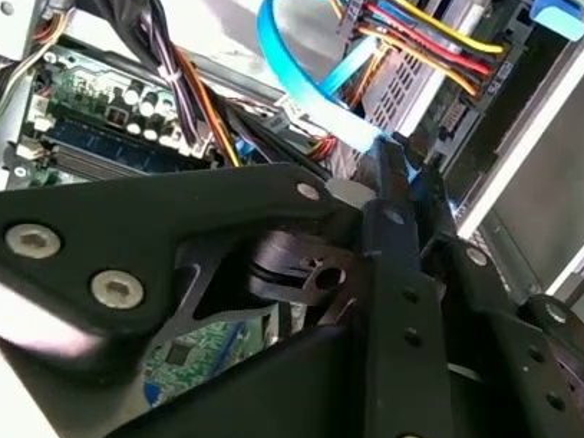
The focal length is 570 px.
Weighing the point at (337, 198) against the point at (48, 241) for camera distance, the nearer is the point at (48, 241).
The distance between the lens and the point at (152, 49) is 9.9 inches.
The camera depth at the point at (538, 414) is 3.0 inches.
